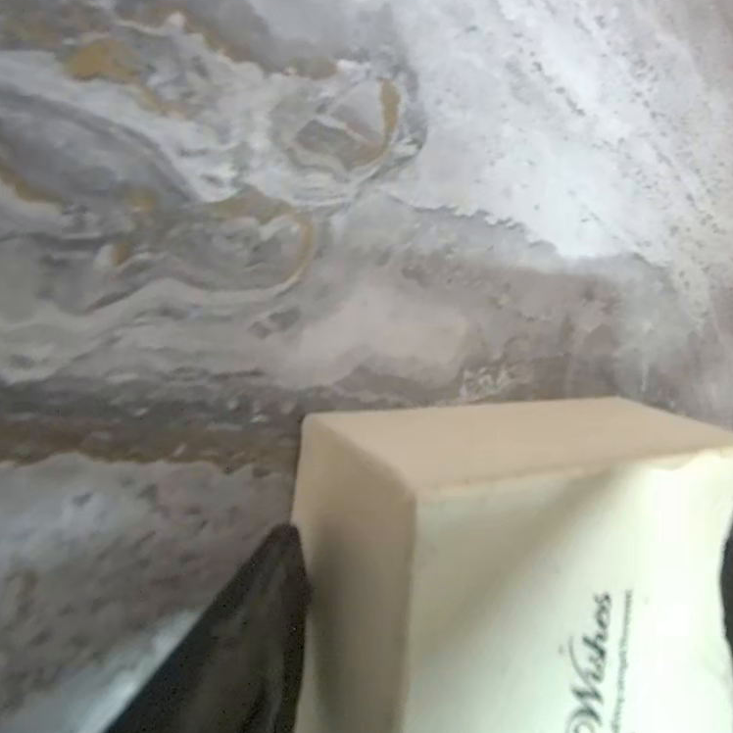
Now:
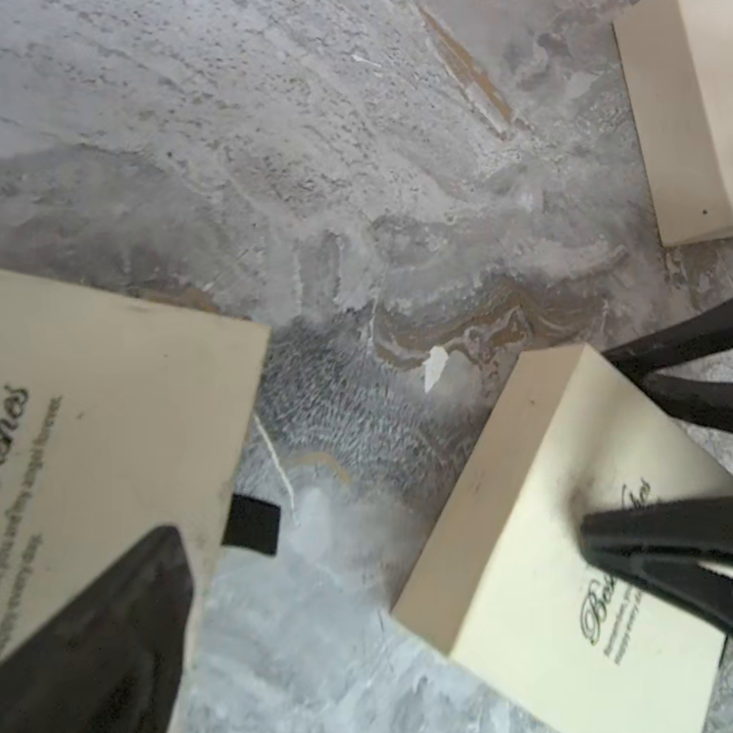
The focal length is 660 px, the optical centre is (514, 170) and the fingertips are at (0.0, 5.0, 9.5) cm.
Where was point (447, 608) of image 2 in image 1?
out of view
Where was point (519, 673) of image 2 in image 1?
out of view
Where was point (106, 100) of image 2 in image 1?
[654, 209]
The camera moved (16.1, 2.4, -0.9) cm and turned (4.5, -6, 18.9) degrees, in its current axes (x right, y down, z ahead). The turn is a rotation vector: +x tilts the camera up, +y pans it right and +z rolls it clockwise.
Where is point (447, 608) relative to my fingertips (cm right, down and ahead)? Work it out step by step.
In image 1: out of view, so can't triangulate
Depth: about 15.7 cm
Right of the camera: about -1.6 cm
Down from the camera: about 9.7 cm
From the fingertips = (right, down, depth) - fingertips = (-1.6, 9.7, 15.7) - (0.0, 5.0, 9.5) = (-1.6, 4.7, 6.2) cm
If I closed now, would that point be between the fingertips? no
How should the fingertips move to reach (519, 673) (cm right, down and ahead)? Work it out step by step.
In image 1: out of view, so can't triangulate
Depth: about 15.2 cm
Right of the camera: about 0.1 cm
Down from the camera: about 10.9 cm
From the fingertips = (right, down, depth) - fingertips = (0.1, 10.9, 15.2) - (0.0, 5.0, 9.5) = (0.1, 5.9, 5.7) cm
If I closed now, would that point be between the fingertips? no
